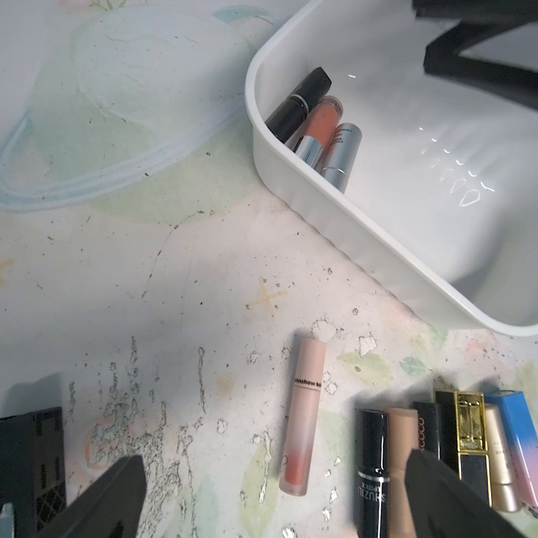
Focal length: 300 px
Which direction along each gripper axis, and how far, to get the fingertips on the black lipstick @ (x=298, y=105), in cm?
right: 1.9 centimeters, up: 10.1 centimeters and forward: 20.9 centimeters
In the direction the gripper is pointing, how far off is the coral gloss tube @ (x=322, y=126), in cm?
19.9 centimeters
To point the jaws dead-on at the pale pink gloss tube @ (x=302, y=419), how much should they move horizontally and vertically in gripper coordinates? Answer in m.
right: 0.019 meters and down: 0.077 meters
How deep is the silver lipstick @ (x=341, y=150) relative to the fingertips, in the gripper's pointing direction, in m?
0.191 meters
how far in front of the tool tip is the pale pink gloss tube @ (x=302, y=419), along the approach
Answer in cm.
8.1 centimeters
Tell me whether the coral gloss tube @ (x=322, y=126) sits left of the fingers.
no
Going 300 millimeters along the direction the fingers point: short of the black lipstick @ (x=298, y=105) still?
no
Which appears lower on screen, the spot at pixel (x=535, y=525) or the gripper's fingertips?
the spot at pixel (x=535, y=525)
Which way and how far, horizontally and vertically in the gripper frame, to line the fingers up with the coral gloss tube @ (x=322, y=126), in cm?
right: 3.7 centimeters and up: 8.7 centimeters
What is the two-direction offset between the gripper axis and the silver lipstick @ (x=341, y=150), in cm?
right: 5.3 centimeters and up: 7.1 centimeters
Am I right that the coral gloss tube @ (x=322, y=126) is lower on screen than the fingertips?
no
